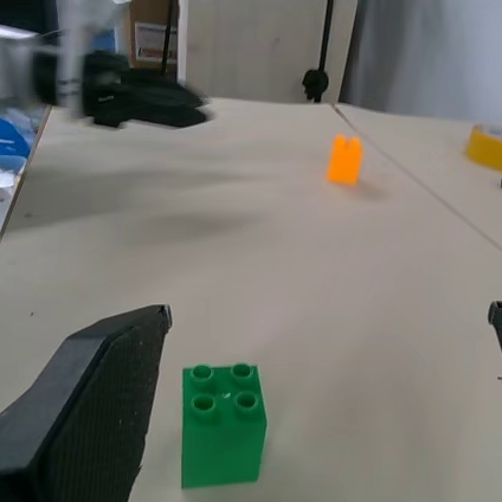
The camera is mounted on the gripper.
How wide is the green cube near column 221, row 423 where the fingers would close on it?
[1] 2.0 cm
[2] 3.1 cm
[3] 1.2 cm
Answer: [2]
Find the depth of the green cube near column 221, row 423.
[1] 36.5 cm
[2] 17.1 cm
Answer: [2]
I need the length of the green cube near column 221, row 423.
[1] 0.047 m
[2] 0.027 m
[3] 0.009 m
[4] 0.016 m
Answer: [1]
